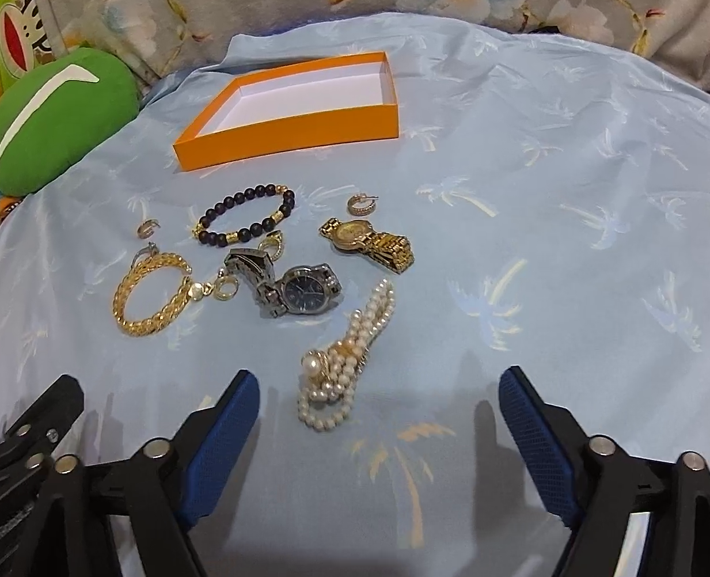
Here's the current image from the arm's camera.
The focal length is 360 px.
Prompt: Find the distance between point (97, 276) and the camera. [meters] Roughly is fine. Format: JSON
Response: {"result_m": 0.22}

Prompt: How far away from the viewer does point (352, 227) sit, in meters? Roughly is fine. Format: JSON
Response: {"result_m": 0.20}

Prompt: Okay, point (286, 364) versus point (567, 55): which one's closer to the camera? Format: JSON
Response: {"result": "point (286, 364)"}

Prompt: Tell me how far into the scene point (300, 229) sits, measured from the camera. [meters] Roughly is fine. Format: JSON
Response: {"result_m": 0.21}

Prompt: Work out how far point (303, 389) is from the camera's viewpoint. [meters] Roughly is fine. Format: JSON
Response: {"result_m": 0.14}

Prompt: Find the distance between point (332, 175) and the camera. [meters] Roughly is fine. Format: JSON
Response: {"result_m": 0.25}

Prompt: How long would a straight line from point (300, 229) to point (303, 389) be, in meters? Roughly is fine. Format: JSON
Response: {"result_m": 0.11}

